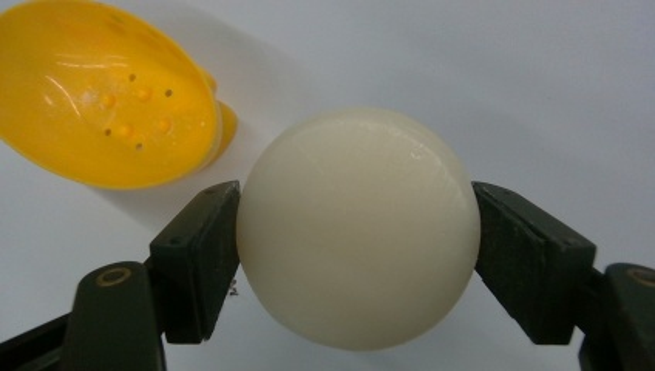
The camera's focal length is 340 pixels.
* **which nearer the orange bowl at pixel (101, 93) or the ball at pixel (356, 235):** The ball
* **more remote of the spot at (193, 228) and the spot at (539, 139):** The spot at (539, 139)
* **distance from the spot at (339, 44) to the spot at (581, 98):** 13 centimetres
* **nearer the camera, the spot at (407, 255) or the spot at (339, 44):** The spot at (407, 255)
